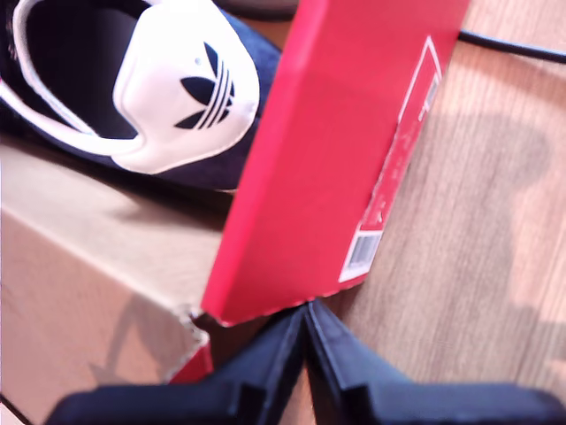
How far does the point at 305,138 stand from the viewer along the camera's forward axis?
3.34 inches

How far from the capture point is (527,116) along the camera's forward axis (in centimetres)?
16.1

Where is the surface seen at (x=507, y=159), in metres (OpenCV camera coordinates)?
(0.087, -0.025, 0.163)

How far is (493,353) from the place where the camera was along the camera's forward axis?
162 mm

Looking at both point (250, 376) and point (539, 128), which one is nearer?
point (250, 376)

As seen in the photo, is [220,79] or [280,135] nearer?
[280,135]

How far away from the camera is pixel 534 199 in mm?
159

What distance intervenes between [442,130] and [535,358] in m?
0.10

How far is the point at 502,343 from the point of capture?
16.1cm

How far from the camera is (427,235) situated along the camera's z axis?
6.89 inches

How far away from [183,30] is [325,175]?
0.06 metres

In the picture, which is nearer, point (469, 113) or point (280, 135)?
point (280, 135)

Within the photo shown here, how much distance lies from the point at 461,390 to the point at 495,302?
122 millimetres

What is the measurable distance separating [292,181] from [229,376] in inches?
1.68

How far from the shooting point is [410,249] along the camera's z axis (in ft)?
0.58

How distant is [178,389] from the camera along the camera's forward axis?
58mm

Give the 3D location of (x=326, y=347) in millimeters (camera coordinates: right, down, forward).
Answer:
(8, 30, 94)

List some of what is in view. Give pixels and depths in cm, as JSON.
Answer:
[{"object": "wooden table", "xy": [495, 220], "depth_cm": 16.4}]
